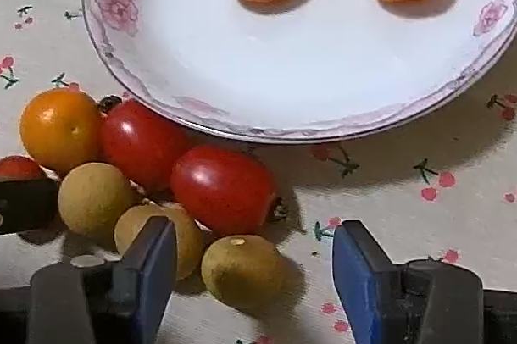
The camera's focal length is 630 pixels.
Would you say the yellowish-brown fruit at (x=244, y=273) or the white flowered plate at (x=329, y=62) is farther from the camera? white flowered plate
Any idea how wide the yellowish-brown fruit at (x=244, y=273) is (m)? 0.025
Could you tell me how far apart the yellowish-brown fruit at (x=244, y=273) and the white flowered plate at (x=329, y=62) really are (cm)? 9.5
